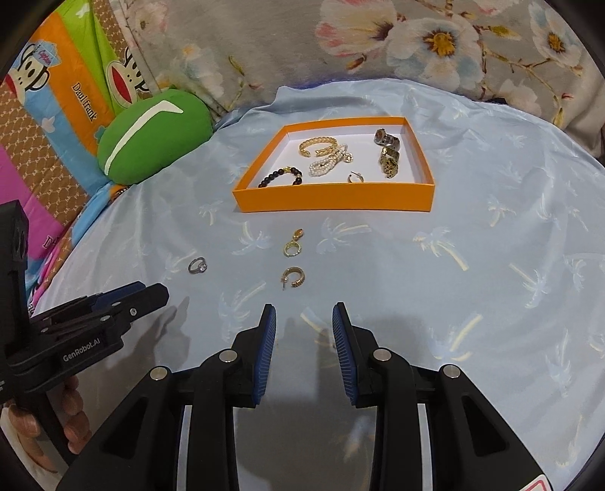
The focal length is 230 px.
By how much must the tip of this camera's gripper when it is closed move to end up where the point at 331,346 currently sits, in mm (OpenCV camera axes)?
(16, 23, 13)

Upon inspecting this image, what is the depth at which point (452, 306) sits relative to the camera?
0.138 meters

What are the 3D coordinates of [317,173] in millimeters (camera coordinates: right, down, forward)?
(17, -100, 278)

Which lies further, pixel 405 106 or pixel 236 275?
pixel 405 106

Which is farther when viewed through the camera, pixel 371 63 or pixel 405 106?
pixel 371 63

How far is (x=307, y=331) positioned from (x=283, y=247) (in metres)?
0.085

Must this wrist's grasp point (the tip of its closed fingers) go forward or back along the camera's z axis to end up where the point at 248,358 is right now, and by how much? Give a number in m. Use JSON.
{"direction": "back", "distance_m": 0.051}

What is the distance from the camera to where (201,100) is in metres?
0.527

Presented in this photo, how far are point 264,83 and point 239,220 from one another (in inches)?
17.35

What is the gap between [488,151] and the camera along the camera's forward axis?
0.241 metres

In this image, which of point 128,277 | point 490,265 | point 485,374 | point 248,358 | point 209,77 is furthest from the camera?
point 209,77

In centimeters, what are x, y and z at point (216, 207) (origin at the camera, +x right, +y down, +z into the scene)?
(-11.3, -6.0, 28.5)

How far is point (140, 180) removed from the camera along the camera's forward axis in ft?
1.594

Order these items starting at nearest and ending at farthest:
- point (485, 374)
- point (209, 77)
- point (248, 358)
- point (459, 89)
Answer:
point (248, 358) < point (485, 374) < point (459, 89) < point (209, 77)

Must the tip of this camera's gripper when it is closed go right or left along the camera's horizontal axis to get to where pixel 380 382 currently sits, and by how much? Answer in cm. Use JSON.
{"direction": "right", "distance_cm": 2.5}

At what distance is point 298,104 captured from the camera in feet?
1.404

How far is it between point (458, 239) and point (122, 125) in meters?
0.768

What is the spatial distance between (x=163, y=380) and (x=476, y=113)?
0.523 meters

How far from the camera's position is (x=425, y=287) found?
154mm

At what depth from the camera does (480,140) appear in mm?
255

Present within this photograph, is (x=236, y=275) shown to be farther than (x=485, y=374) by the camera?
Yes

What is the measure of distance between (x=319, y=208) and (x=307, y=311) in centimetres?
11.2

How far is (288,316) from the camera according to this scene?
16.3cm

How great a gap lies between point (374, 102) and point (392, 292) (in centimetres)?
36.6

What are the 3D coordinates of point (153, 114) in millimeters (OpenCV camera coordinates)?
(-408, -380, 452)

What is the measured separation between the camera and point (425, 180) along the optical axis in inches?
8.27

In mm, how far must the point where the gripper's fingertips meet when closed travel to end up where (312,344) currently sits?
28
